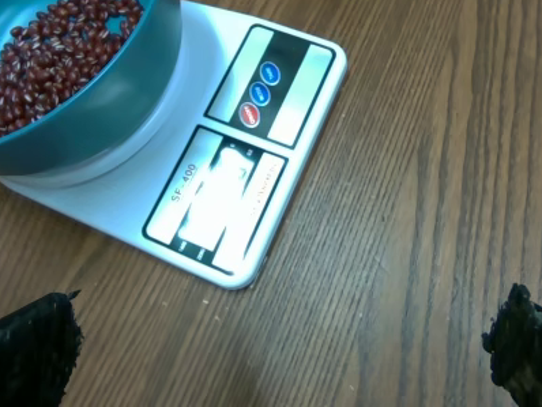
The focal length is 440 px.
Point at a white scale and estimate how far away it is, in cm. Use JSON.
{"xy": [185, 191], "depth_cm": 23.6}
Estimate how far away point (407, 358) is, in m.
0.21
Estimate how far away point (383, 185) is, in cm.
24.1
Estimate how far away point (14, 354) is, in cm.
7.6
